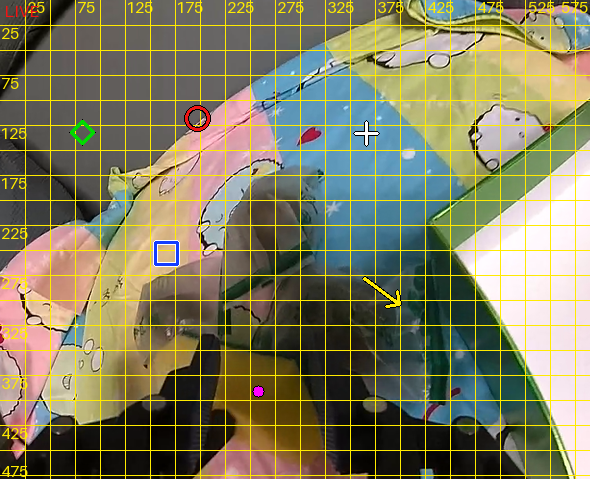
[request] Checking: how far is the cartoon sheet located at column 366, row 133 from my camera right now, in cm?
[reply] 26.3 centimetres.
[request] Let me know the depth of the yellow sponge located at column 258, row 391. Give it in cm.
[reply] 12.5 centimetres.
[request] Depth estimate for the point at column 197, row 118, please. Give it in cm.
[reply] 44.7 centimetres.
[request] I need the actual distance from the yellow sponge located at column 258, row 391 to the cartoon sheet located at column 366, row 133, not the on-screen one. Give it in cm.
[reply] 22.4 centimetres.
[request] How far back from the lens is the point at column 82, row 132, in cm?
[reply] 41.8 centimetres.
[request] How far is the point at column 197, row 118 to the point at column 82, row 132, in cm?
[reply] 20.1 centimetres.
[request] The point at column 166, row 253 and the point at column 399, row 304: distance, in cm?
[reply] 26.5 centimetres.
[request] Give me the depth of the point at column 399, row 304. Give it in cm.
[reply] 13.6 centimetres.
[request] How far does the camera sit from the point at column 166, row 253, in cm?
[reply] 32.3 centimetres.
